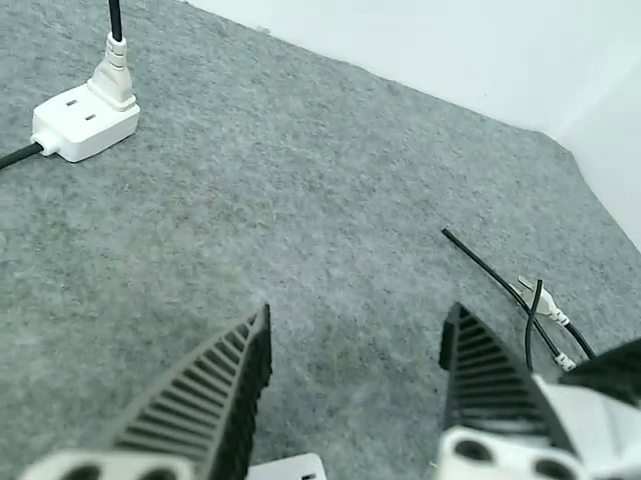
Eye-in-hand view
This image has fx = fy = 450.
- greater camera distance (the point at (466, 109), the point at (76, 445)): The point at (466, 109).
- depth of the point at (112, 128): 241 mm.
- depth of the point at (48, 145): 222 mm.
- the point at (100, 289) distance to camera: 201 mm.
